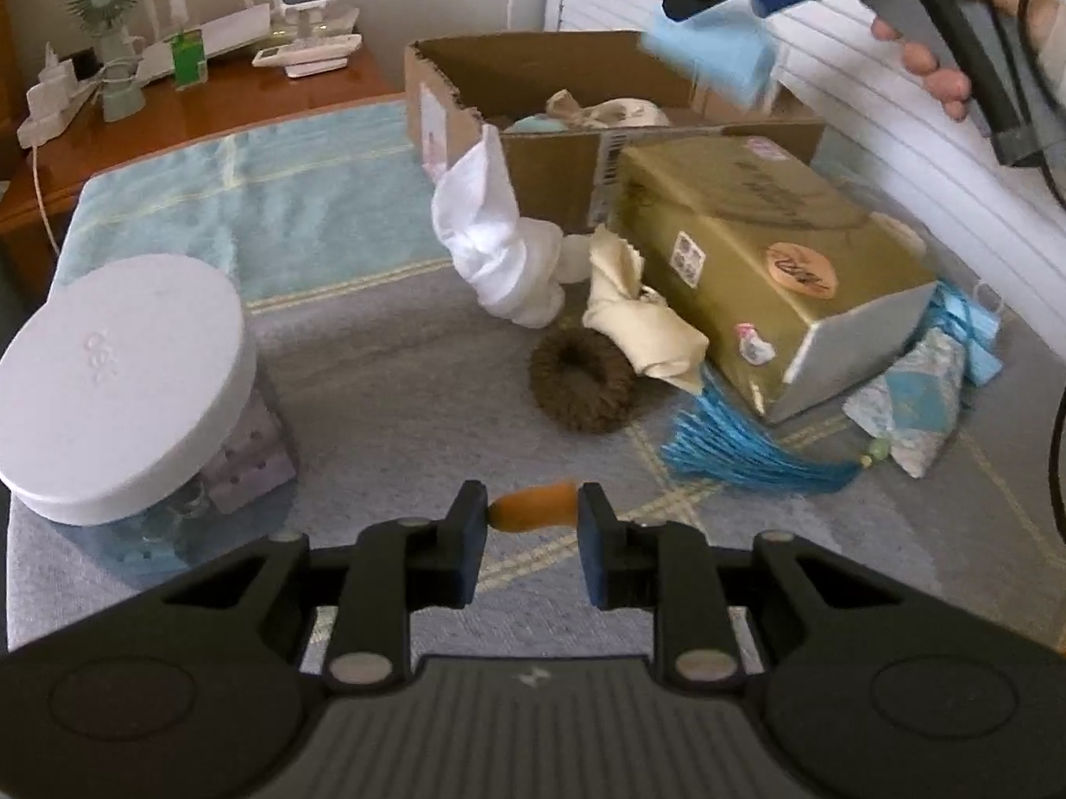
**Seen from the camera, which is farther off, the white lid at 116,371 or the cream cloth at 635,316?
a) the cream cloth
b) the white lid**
a) the cream cloth

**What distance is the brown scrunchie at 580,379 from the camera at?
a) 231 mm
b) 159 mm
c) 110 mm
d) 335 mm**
a) 231 mm

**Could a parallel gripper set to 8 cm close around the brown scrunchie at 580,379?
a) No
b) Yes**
b) Yes

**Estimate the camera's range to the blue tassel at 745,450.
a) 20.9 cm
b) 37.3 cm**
a) 20.9 cm

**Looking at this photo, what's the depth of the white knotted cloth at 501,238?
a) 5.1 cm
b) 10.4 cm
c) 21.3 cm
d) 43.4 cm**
c) 21.3 cm

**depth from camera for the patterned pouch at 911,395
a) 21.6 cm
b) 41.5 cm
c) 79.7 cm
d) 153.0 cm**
a) 21.6 cm

